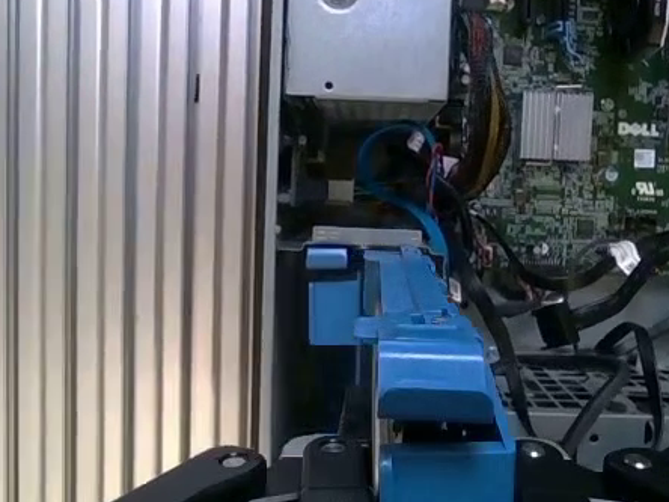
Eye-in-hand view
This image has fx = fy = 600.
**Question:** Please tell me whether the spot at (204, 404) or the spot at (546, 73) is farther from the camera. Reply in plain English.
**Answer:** That would be the spot at (204, 404).

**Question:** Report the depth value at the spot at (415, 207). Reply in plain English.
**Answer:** It's about 288mm away.

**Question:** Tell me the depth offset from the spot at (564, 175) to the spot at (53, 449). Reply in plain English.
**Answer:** The gap is 58mm.

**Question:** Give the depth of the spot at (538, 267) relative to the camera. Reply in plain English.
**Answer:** Depth: 369mm.

